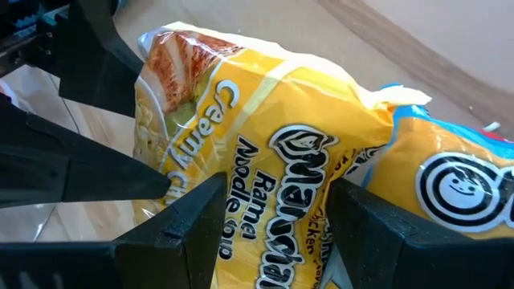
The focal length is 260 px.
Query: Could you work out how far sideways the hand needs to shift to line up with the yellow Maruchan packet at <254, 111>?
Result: Left 1.1 centimetres
